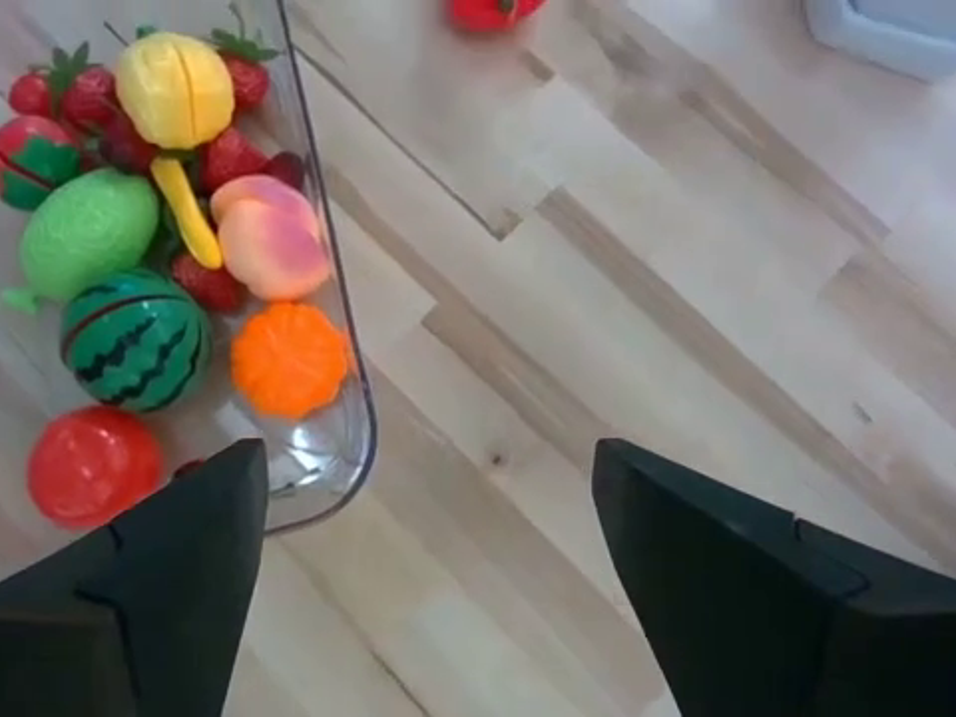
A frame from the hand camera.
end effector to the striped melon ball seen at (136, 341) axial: 0.147 metres.
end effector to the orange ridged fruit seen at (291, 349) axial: 0.167 metres.
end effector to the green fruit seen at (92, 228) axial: 0.187 metres.
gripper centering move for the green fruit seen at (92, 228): 0.140 metres left and 0.008 metres up.
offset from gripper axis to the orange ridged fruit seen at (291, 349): 0.052 metres left and 0.041 metres down.
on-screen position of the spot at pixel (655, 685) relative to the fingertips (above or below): Below.
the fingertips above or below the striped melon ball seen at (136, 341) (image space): Below.
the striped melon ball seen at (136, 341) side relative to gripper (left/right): Left.
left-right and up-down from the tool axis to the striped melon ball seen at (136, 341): 0.111 metres left and 0.030 metres down.
